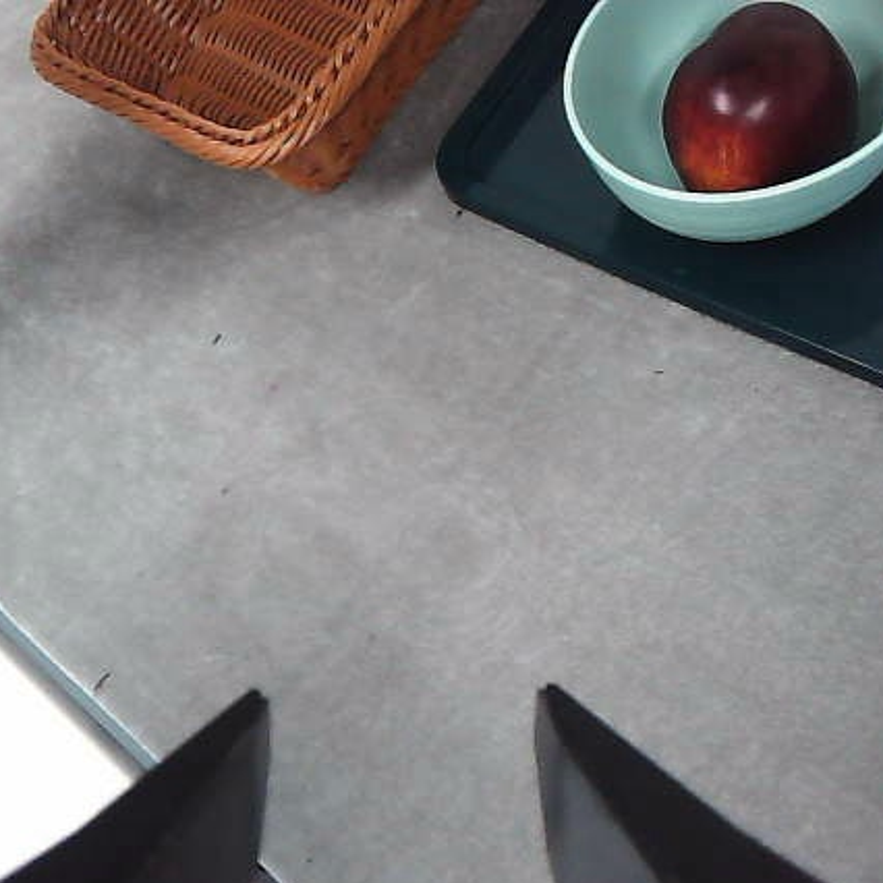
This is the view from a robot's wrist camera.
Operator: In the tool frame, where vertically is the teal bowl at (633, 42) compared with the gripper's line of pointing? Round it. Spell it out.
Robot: Up: ten centimetres.
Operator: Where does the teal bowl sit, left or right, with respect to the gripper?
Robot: Right.
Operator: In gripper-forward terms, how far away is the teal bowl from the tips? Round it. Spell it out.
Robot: Twenty-nine centimetres.
